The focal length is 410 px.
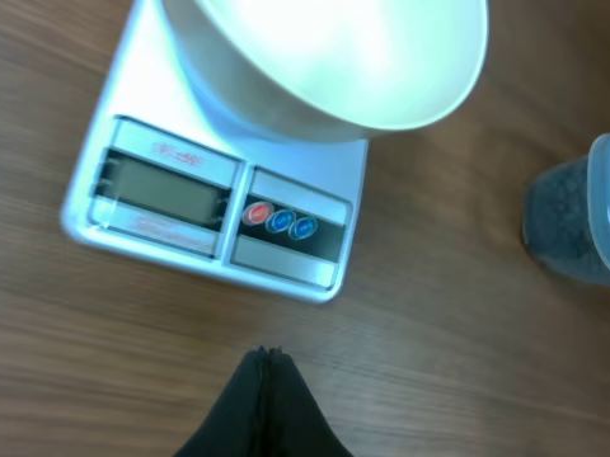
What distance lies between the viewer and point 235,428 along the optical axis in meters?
0.061

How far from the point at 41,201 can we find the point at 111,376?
91 mm

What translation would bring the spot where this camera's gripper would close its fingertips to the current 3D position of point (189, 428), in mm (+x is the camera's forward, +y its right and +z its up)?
(113, -51, -69)

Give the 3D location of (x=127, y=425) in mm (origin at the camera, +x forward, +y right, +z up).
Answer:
(193, -86, -96)

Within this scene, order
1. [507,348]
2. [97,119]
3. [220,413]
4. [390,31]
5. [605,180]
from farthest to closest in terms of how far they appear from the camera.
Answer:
[507,348]
[605,180]
[390,31]
[97,119]
[220,413]

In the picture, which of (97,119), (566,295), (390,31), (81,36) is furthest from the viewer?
(566,295)

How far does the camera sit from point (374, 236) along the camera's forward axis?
29.0cm

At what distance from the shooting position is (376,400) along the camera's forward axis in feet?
0.884

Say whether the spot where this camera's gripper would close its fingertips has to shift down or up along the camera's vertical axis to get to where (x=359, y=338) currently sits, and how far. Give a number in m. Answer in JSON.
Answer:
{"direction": "down", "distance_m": 0.037}

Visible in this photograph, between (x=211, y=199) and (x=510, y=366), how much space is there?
10.95 inches

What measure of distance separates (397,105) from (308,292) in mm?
113

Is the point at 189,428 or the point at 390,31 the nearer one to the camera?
the point at 189,428

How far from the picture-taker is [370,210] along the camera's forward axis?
11.50 inches

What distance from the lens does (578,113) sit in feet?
1.511

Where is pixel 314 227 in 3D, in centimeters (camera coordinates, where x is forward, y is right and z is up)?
(24.1, 0.5, 0.0)

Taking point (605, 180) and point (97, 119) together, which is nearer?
point (97, 119)

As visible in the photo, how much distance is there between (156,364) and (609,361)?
42.6cm

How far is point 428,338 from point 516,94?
0.258 metres

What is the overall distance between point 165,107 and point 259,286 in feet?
0.346

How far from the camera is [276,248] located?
0.229 metres

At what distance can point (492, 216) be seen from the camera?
0.358 m

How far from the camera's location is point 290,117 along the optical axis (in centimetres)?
16.1

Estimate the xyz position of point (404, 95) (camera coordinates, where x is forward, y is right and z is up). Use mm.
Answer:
(226, 53, 71)

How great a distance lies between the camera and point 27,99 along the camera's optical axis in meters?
0.191

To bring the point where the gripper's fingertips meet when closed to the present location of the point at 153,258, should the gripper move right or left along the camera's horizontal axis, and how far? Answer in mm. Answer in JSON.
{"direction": "left", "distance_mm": 66}

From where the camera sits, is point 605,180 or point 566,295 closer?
point 605,180

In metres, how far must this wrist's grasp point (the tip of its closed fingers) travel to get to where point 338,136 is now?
0.109
